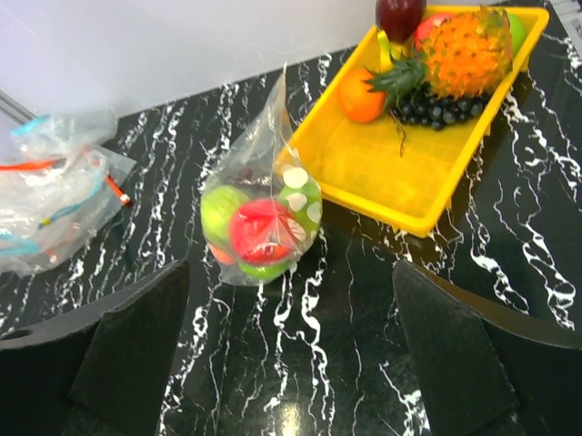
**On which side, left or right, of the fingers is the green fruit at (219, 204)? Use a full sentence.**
The lateral correction needed for the green fruit at (219, 204) is to the left.

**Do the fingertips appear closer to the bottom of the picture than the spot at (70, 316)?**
No.

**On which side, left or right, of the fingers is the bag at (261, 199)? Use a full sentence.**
The lateral correction needed for the bag at (261, 199) is to the left.

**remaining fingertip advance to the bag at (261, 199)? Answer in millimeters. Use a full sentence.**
The approach depth from the fingertips to the bag at (261, 199) is about 202 mm.

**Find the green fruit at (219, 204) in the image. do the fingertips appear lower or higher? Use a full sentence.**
The fingertips are lower in the image.

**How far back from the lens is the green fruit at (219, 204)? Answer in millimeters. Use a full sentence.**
The green fruit at (219, 204) appears at a camera distance of 433 mm.

